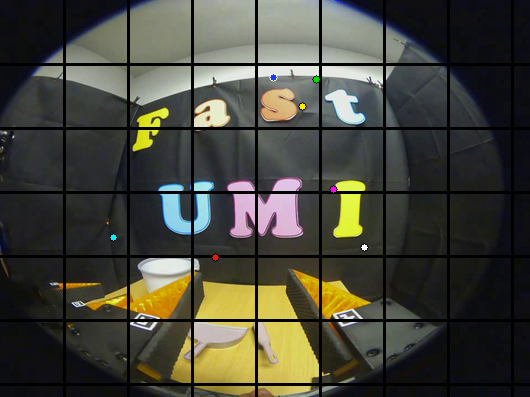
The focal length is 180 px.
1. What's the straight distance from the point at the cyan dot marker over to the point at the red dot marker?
The actual distance between the point at the cyan dot marker and the point at the red dot marker is close to 60 cm.
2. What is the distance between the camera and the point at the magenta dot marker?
The point at the magenta dot marker is at a depth of 56 cm.
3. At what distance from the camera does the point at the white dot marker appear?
The distance from the camera to the point at the white dot marker comes out to 57 cm.
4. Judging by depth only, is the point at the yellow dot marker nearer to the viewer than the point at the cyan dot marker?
Yes
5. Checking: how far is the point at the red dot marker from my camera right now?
From where the picture was taken, the point at the red dot marker is about 62 cm away.
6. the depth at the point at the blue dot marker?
As far as I can tell, the point at the blue dot marker is 55 cm from the camera.
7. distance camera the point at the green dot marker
Measured from the camera, the point at the green dot marker is 53 cm away.
